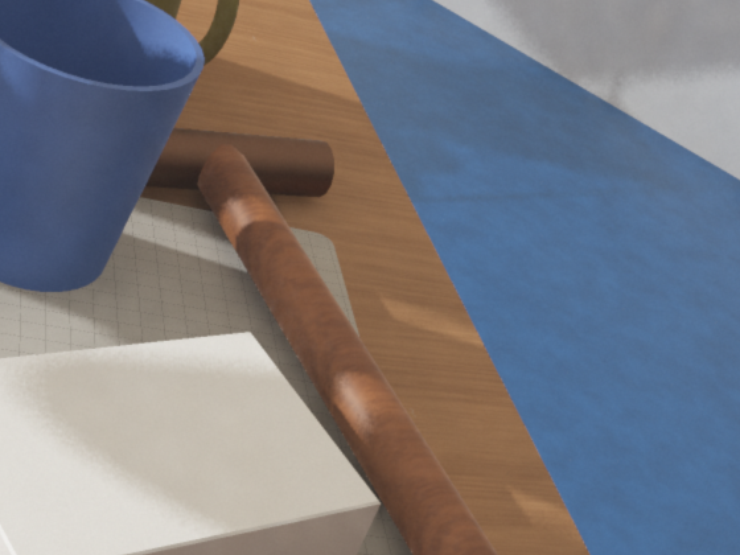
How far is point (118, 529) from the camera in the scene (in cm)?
42.0

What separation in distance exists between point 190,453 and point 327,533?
0.166ft

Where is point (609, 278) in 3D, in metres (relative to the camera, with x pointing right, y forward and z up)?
(0.436, 2.596, -0.001)

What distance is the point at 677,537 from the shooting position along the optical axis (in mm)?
2020

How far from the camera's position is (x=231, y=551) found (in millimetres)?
440

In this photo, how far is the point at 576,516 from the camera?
6.496 feet

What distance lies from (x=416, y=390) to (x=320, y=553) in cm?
12.9

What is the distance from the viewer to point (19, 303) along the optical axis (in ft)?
1.780

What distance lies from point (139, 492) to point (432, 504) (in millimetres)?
107

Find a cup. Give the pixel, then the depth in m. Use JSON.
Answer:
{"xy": [58, 130], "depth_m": 0.503}

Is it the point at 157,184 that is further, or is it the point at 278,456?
the point at 157,184

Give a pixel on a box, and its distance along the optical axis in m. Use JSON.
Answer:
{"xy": [130, 476], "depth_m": 0.440}

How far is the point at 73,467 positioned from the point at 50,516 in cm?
2.3

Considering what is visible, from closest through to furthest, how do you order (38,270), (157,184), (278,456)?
1. (278,456)
2. (38,270)
3. (157,184)

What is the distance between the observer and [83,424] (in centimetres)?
45.2

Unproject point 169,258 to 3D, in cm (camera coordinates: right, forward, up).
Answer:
(-8.3, 60.2, 0.8)

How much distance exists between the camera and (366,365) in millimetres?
541

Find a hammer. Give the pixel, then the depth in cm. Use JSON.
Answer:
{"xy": [337, 352], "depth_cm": 54.5}

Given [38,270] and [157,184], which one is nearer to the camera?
[38,270]

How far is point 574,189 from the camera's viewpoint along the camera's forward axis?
2.855m
